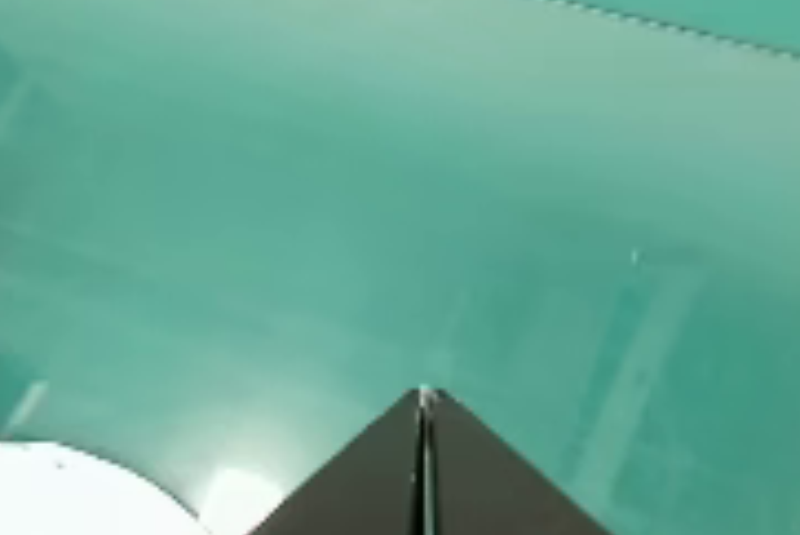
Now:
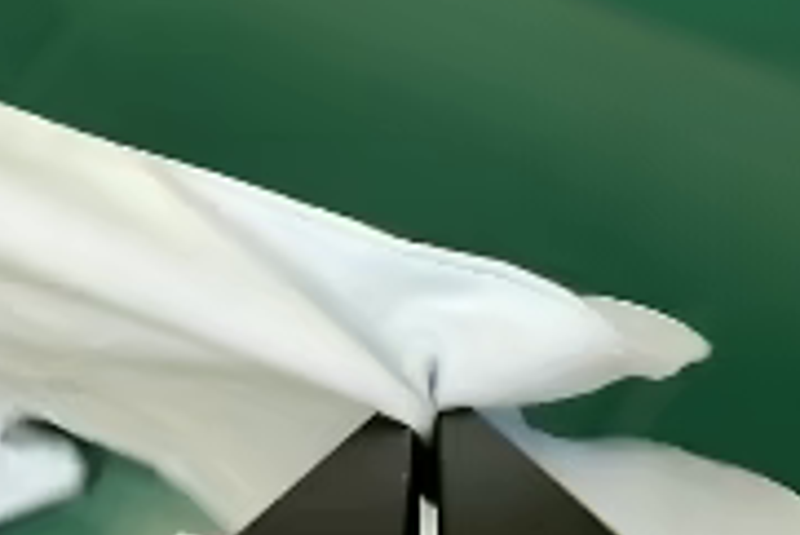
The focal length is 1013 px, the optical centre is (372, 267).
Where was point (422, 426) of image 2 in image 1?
moved
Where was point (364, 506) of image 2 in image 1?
on the gripper
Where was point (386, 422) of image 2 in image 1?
on the gripper
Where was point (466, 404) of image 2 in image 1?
moved
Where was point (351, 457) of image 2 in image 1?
on the gripper
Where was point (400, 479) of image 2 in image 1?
on the gripper
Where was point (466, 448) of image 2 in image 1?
on the gripper
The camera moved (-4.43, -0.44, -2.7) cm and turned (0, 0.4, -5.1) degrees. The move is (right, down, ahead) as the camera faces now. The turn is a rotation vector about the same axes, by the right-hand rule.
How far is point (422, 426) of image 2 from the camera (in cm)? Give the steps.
In image 1: it moved, so can't triangulate
Depth ≈ 15.2 cm
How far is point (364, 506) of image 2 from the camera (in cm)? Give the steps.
In image 1: it moves with the camera, so can't triangulate
Depth ≈ 12.2 cm
